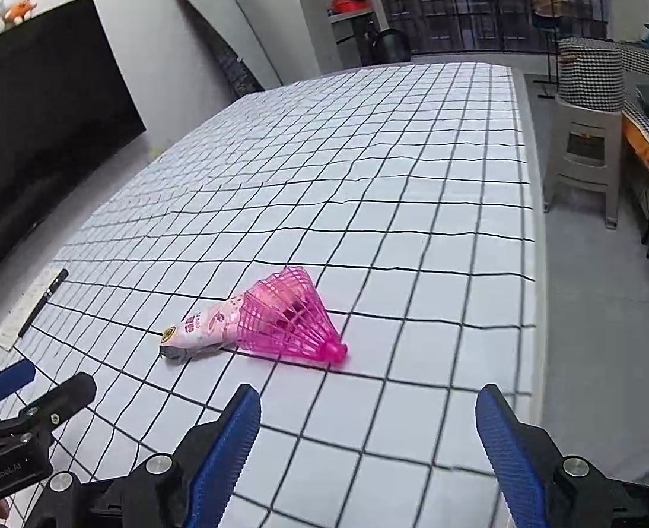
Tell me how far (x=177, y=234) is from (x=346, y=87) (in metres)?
0.556

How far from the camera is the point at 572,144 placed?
1.212 m

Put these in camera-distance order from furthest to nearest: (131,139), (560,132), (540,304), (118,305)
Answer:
(131,139) > (560,132) > (118,305) > (540,304)

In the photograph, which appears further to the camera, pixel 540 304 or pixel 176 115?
pixel 176 115

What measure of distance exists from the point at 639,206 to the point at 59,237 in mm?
2470

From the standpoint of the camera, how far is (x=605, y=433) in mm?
655

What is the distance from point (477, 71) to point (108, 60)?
1.542m

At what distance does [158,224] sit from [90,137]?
1.201 meters

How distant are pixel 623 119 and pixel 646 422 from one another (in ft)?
3.807

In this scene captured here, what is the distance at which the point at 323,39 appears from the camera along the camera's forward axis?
2158 millimetres

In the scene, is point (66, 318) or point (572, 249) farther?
point (572, 249)

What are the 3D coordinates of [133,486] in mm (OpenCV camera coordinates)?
(-45, 47, 62)

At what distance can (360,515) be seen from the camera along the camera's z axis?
5.87 inches

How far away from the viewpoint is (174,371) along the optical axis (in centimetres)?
26.4

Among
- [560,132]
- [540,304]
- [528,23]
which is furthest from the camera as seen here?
[528,23]

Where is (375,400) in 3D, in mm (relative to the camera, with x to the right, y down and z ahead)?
(29, 78, 198)

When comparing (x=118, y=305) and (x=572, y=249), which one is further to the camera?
(x=572, y=249)

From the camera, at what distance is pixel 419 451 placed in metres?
0.166

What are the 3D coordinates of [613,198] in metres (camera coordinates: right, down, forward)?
(1.166, -0.315, 1.138)

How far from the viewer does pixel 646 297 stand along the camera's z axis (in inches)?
35.13

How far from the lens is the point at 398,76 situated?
30.33 inches

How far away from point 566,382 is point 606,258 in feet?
1.954

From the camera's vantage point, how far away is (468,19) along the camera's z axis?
2.816 m
